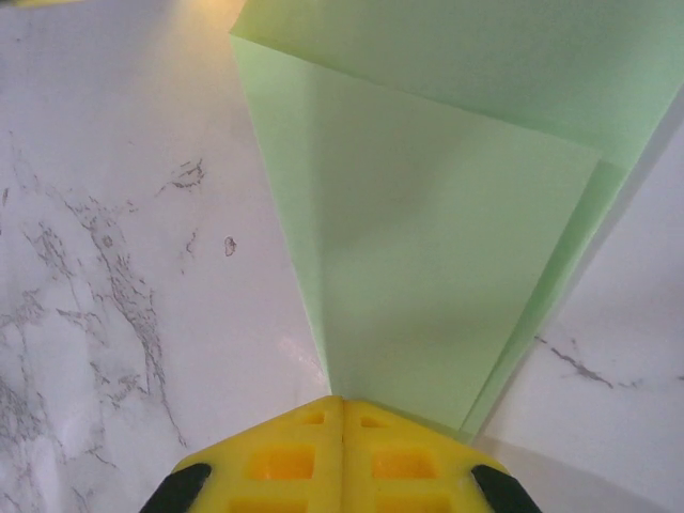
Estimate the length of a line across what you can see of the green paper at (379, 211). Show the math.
True size ≈ 6.4 cm
Edges: (328, 373), (416, 96)
Apparent size = √((416 - 328)² + (373 - 96)²) = 291 px
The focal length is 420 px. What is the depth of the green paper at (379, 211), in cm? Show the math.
Distance from the camera = focal length × true size / apparent size = 420 × 6.4 / 291 = 9.2 cm
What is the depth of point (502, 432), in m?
0.079
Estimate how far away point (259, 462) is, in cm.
7.0
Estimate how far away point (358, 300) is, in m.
0.095
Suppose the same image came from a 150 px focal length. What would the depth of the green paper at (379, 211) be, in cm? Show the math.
Distance from the camera = focal length × true size / apparent size = 150 × 6.4 / 291 = 3.3 cm
